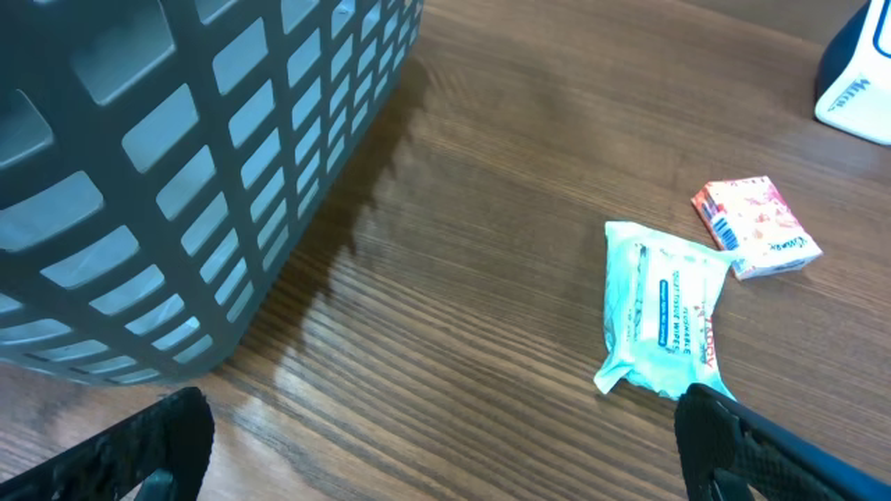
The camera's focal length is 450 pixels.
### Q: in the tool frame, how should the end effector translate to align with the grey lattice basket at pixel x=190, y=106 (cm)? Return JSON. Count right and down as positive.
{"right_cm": -7.1, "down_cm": -5.3}

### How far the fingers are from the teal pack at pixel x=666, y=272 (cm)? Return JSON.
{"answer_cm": 22.9}

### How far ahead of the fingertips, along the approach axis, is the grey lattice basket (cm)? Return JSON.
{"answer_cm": 6.0}

